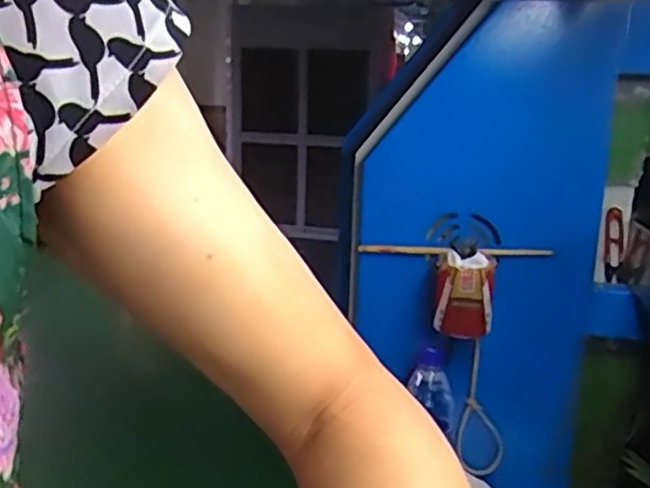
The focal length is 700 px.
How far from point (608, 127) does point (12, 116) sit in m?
0.744

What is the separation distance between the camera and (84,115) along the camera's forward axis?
0.739 ft

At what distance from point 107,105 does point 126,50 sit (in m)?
0.019

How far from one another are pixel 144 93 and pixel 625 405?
858 mm

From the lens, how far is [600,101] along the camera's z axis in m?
0.816

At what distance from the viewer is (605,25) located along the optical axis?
810mm

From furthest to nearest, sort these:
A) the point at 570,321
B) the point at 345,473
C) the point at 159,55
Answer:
the point at 570,321
the point at 345,473
the point at 159,55

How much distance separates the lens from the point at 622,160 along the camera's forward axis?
0.835 metres

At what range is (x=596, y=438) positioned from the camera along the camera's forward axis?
936 mm

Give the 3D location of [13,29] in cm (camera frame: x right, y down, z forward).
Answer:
(-9.2, -6.3, 20.6)

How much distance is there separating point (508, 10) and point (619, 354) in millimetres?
441

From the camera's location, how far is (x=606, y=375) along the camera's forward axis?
88.5 cm

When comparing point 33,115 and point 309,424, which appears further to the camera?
point 309,424

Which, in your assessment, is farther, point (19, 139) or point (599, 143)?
point (599, 143)

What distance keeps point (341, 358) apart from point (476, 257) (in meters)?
0.507

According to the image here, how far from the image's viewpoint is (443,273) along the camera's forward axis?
792 mm

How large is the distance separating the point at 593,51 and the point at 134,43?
0.730 m

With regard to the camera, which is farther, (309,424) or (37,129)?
(309,424)

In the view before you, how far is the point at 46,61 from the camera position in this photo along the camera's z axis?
21.2 cm

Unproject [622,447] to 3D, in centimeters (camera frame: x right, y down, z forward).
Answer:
(40.0, 27.3, 93.2)

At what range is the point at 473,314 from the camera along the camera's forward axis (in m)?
0.781

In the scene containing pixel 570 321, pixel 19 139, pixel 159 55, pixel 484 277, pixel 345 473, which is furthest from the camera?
pixel 570 321

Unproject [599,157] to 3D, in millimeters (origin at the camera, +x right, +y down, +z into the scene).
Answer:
(327, -103, 826)
